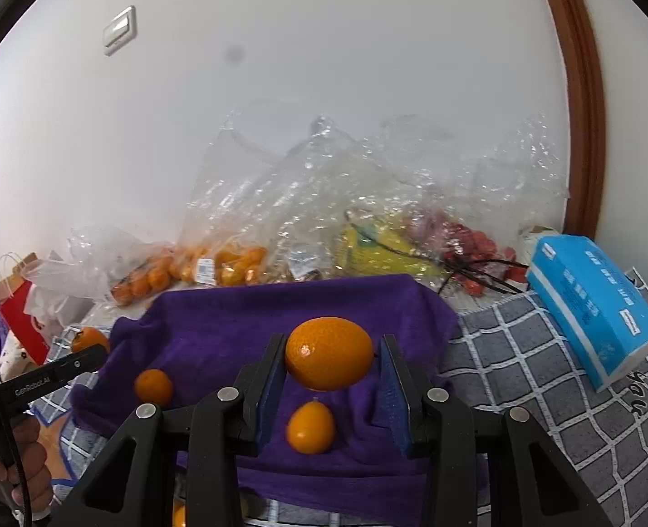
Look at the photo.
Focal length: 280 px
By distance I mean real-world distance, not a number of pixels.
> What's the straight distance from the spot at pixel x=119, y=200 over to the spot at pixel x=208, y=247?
approximately 10.6 inches
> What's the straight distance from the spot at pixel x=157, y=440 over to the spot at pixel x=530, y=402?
approximately 9.3 inches
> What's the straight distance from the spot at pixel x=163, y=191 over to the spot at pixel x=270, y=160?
approximately 9.1 inches
